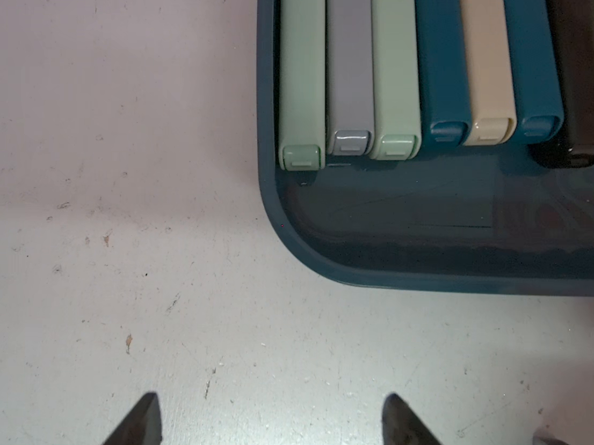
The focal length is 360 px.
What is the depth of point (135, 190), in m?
0.235
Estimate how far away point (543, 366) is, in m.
0.234
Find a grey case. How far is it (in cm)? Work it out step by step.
Position in the image: (349, 21)
Endpoints: (326, 32), (371, 32)
Apparent size = 371 - 326 = 45 px
True size ~ 2.8 cm
Depth = focal length * true size / apparent size = 360 * 2.8 / 45 = 22.4 cm
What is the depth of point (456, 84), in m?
0.222
